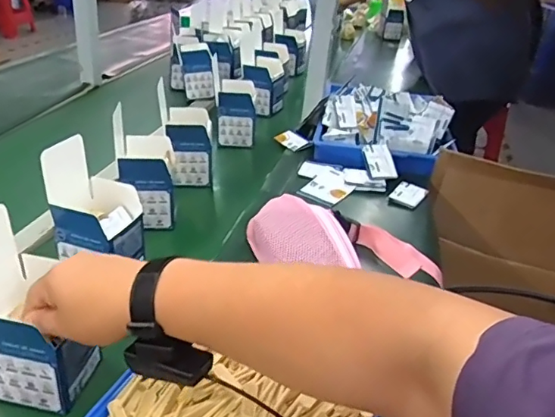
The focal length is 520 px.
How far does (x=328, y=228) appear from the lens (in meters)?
0.709

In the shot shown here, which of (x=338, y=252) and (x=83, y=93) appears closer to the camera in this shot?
(x=338, y=252)

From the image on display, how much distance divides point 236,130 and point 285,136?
0.353ft

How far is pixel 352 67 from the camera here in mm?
1795

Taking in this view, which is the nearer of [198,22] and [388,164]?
[388,164]

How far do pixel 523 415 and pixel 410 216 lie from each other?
655 mm

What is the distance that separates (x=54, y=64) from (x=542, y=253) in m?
1.322

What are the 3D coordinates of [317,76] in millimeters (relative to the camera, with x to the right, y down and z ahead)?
(89, -294, 1153)

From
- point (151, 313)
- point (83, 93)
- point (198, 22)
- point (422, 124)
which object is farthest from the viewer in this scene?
point (198, 22)

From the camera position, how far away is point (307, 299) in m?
0.358

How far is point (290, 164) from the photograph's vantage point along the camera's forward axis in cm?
105.5

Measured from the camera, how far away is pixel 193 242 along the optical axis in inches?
39.33

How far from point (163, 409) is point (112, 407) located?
0.156 feet

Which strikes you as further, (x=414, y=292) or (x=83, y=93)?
(x=83, y=93)

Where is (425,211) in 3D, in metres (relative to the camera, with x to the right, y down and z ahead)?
(0.256, 0.006, 0.899)

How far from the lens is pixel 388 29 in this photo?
221.0 cm

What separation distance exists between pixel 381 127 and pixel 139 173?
0.503 m

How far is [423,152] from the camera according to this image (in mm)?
994

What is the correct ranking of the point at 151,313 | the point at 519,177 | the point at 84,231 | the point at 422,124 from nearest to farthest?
the point at 151,313, the point at 84,231, the point at 519,177, the point at 422,124

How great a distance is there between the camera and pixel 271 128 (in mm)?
1306

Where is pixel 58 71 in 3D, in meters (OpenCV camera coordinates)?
(-0.593, -0.371, 1.395)

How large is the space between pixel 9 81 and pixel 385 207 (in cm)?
106.9

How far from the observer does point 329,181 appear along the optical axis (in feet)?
3.163
